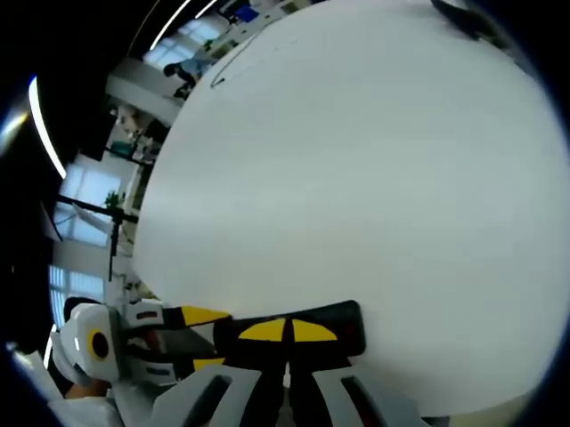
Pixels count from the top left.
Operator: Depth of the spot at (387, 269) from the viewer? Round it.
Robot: 11 cm
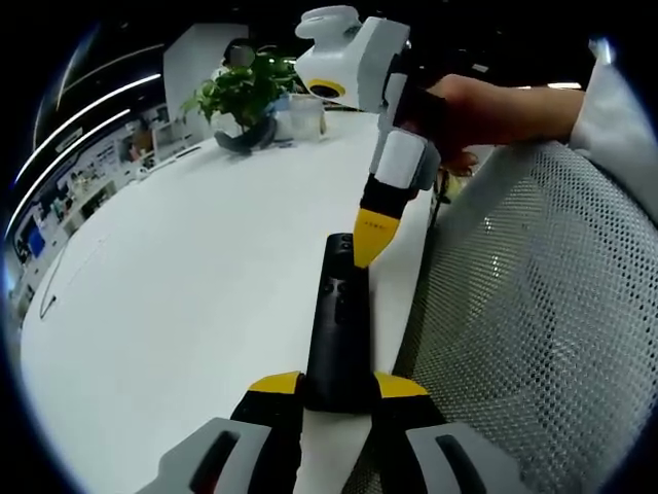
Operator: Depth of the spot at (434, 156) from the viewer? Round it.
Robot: 11 cm
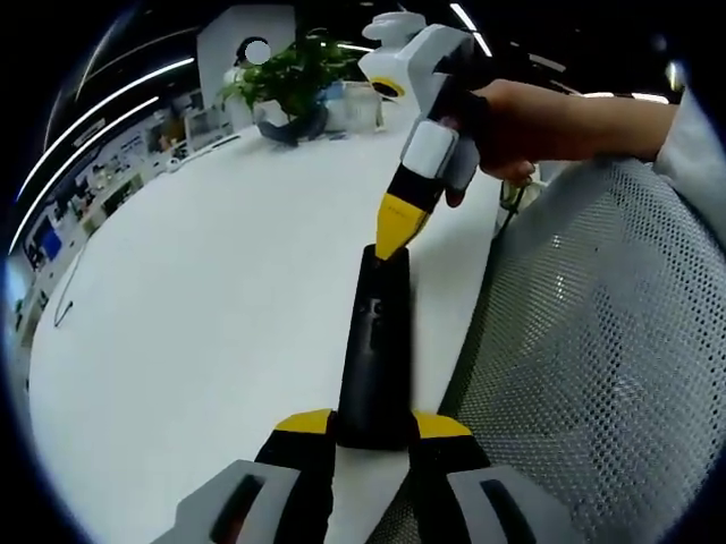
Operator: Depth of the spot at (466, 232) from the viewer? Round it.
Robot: 23 cm
